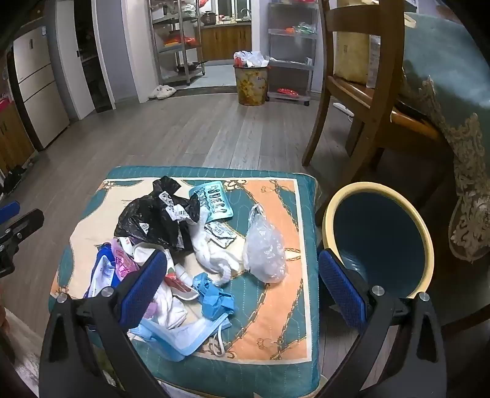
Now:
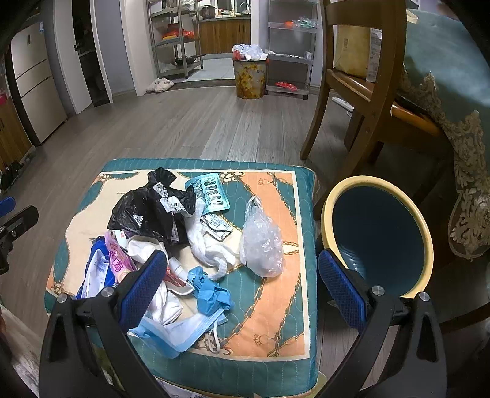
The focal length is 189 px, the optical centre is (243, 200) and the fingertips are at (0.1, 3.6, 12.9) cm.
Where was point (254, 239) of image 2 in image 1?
[257, 246]
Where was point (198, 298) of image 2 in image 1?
[203, 304]
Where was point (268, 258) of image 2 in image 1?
[271, 264]
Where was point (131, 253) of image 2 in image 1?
[137, 260]
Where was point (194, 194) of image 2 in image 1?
[198, 202]
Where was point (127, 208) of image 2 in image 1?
[133, 216]
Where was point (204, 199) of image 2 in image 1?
[208, 207]
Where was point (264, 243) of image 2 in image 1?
[267, 250]
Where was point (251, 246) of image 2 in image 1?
[255, 253]
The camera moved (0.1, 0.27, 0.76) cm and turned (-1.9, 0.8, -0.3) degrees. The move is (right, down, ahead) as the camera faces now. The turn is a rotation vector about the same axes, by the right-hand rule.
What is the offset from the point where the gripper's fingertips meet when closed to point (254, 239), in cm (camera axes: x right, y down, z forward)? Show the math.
Same point in image 1: (257, 246)
Lens distortion: small
Corrected for the turn = (257, 246) rotated by (1.9, -0.8, 0.3) degrees = (254, 239)
Disparity in x = 254 - 254 = 0 px, too small to triangulate
Estimated depth: about 24.2 cm
Right of the camera = (x - centre x) * depth / focal length = (254 - 243) * 24.2 / 189 = 1.4 cm
Down from the camera = (y - centre y) * depth / focal length = (239 - 200) * 24.2 / 189 = 5.0 cm
Offset = (right, down, depth) - fingertips = (1.4, 5.0, 24.2) - (0.1, 3.6, 12.9) = (1.3, 1.4, 11.3) cm
Between the fingers? no
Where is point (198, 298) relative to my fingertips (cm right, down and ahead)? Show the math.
Same point in image 1: (203, 304)
Lens distortion: too large to triangulate
Estimated depth: about 19.2 cm
Right of the camera: about -5.1 cm
Down from the camera: about 11.3 cm
Offset = (right, down, depth) - fingertips = (-5.1, 11.3, 19.2) - (0.1, 3.6, 12.9) = (-5.2, 7.7, 6.3) cm
Between the fingers? no
